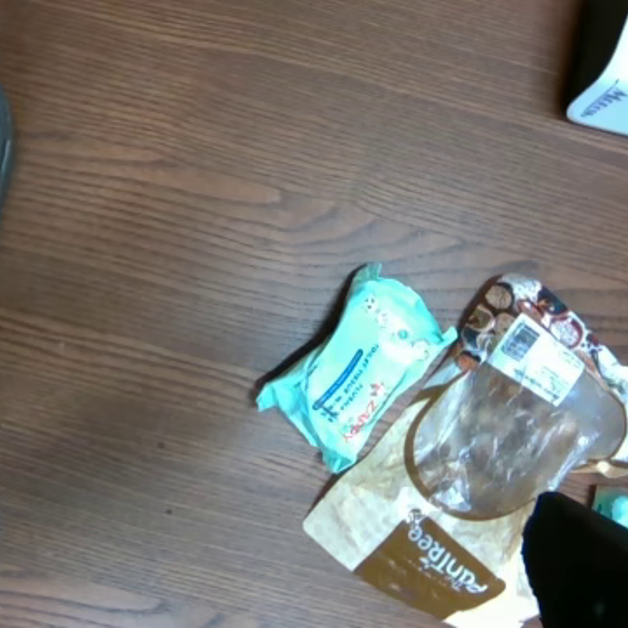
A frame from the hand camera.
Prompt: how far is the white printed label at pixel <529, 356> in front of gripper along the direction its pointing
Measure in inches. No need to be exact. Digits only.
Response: 9

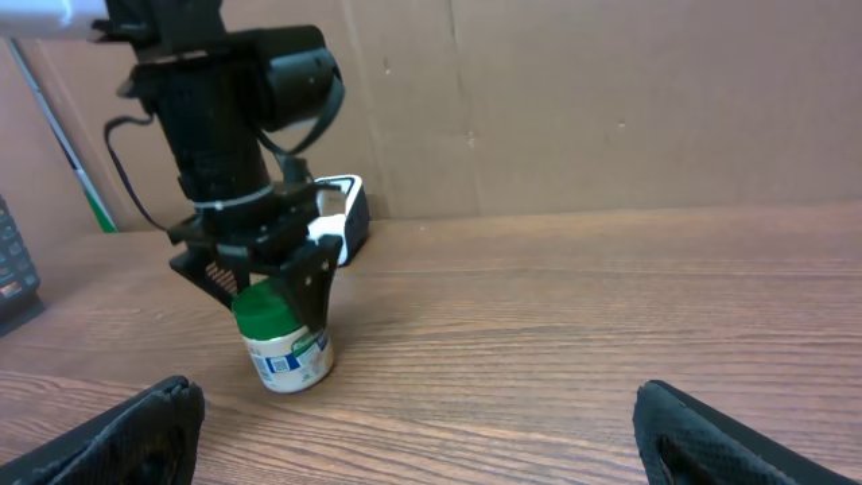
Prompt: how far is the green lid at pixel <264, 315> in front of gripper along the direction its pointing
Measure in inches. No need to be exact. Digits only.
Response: 8

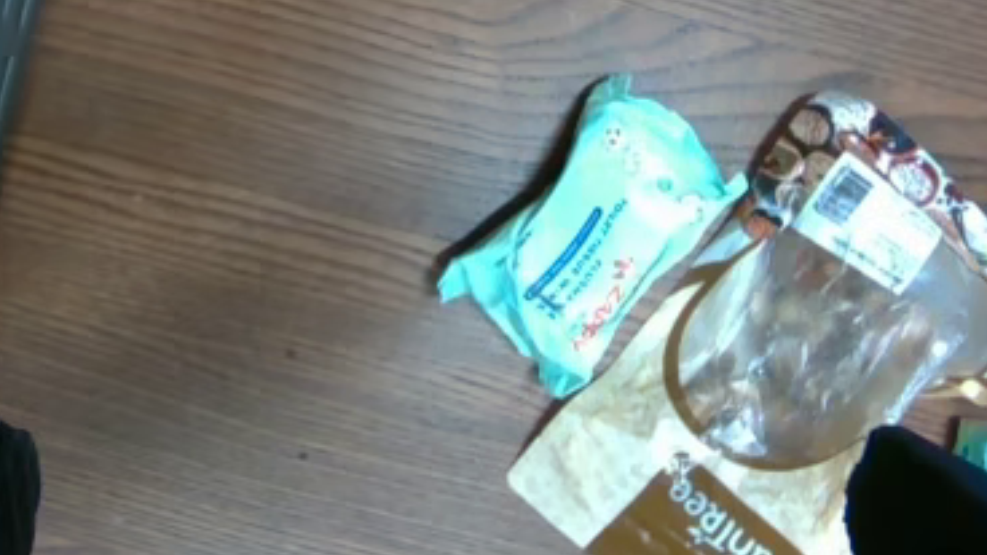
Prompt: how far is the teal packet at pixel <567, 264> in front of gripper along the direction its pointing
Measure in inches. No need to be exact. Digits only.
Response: 9

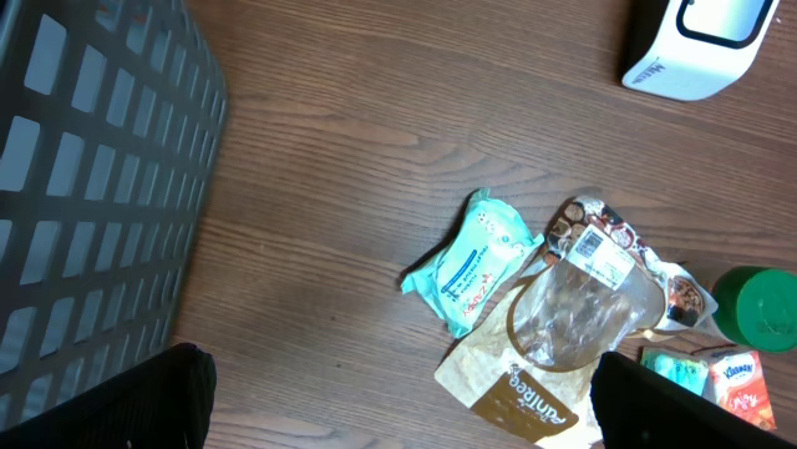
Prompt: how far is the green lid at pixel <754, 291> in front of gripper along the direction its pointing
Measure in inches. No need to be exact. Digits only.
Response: 7

